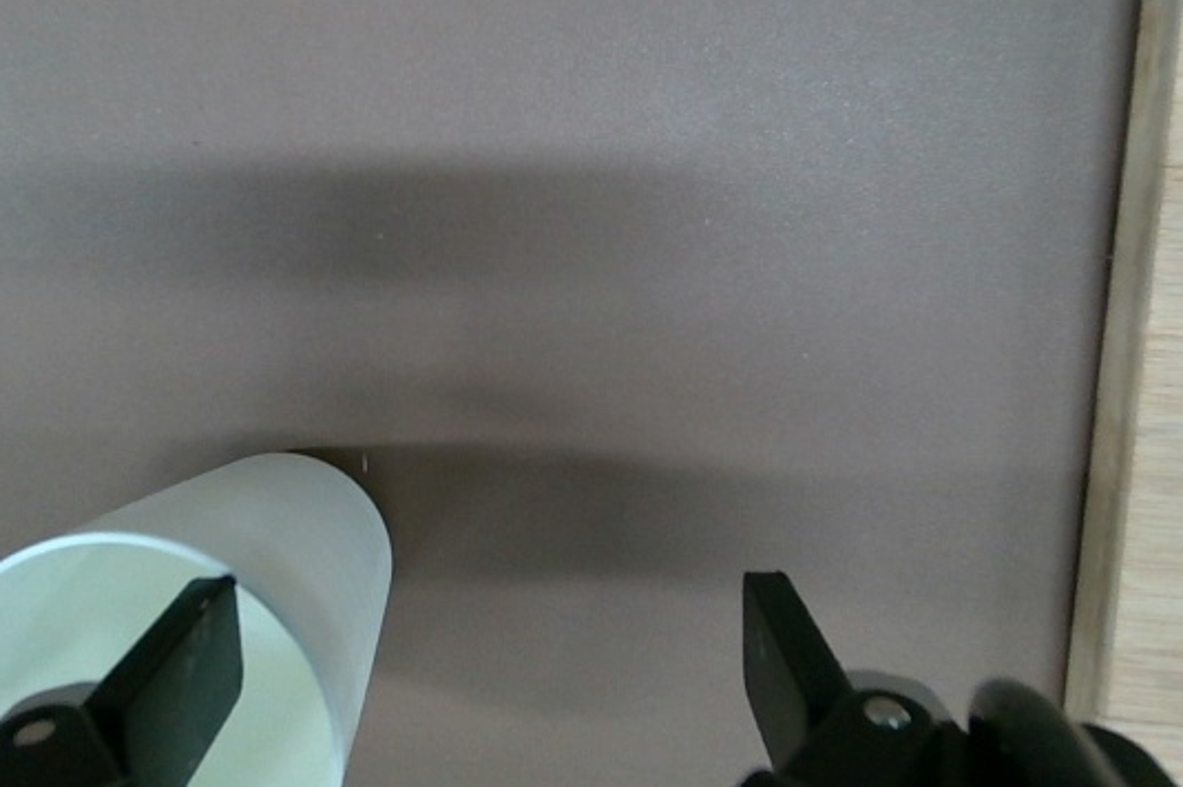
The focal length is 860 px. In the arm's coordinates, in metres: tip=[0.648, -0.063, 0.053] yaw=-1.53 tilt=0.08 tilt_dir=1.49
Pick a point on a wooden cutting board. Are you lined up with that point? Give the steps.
Wooden cutting board: pixel (1157, 664)
Where the gripper would land: (519, 484)
Offset right in the image: about 0.152 m
Offset up in the image: about -0.037 m
Image right, in the arm's axes = (cos(yaw), sin(yaw)) = (cos(-1.53), sin(-1.53)) = (0.041, -0.999)
Image up, in the arm's axes = (-sin(yaw), cos(yaw)) = (0.999, 0.041)
Move = offset right * image right + offset up * image up = 0.152 * (0.041, -0.999) + (-0.037) * (0.999, 0.041) = (-0.031, -0.153) m
New position = tip + move = (0.648, -0.063) + (-0.031, -0.153) = (0.617, -0.216) m
Length of the move = sqrt((-0.031)^2 + (-0.153)^2) = 0.156 m
Lined up (within 0.02 m)? 0.156 >= 0.02, so no
